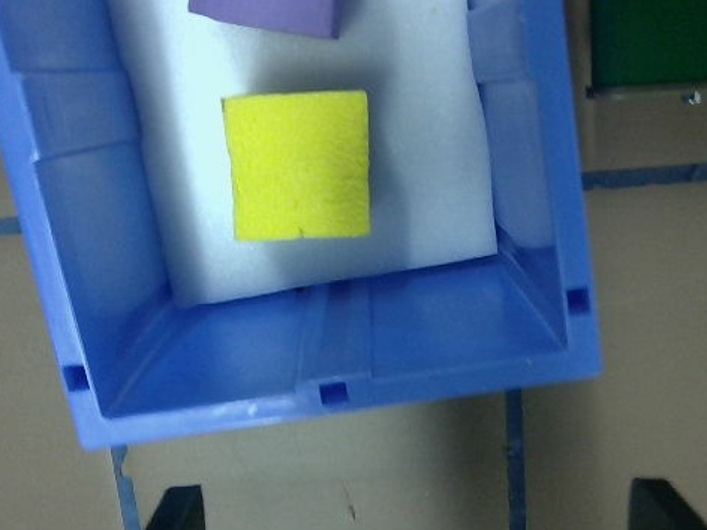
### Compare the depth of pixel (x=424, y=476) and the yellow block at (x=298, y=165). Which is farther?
pixel (x=424, y=476)

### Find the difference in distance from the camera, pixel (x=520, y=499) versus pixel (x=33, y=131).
18.7 centimetres

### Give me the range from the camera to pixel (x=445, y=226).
36.0 centimetres

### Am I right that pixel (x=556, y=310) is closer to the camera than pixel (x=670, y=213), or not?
yes

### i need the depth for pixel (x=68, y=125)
28.1 centimetres

